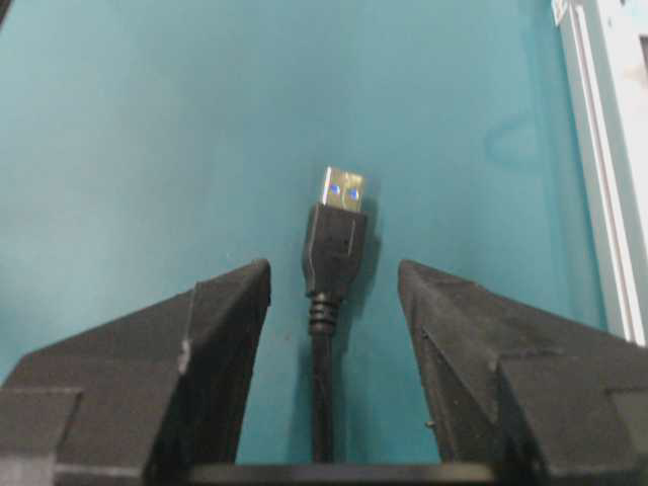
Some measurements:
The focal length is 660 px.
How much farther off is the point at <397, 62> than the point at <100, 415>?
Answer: 15.2 centimeters.
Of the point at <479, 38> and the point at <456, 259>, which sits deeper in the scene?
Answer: It's the point at <479, 38>.
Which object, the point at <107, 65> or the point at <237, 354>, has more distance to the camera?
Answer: the point at <107, 65>
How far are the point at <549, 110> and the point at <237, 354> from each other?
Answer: About 15.1 centimeters, straight-line.
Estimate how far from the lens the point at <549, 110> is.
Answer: About 22.4 centimeters from the camera.
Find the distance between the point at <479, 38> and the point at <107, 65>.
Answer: Roughly 13.1 centimeters in a straight line.
